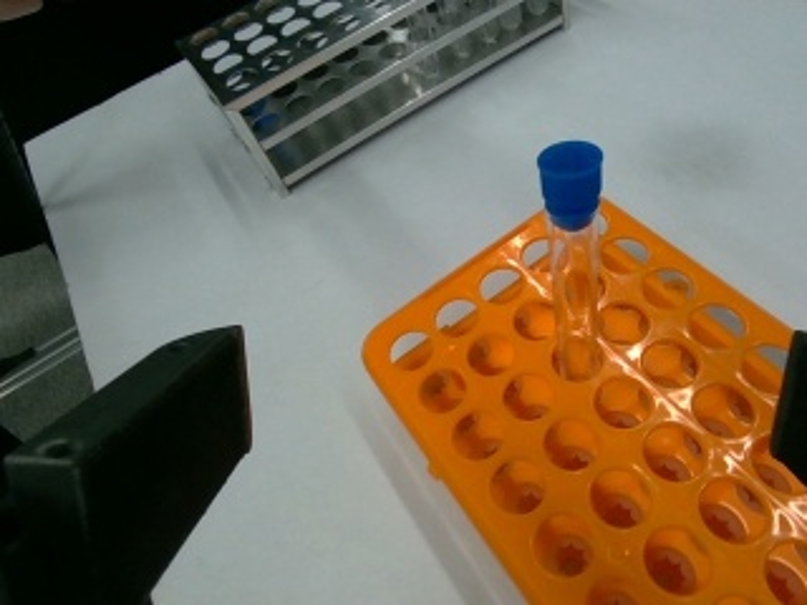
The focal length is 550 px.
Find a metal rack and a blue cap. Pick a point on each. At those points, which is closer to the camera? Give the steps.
Metal rack: pixel (319, 69), depth ≈ 33.6 cm
Blue cap: pixel (571, 160), depth ≈ 13.6 cm
Compare the depths: 13.6 < 33.6
Closer: blue cap
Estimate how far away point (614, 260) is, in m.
0.218
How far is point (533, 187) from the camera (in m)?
0.316
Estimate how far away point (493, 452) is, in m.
0.187
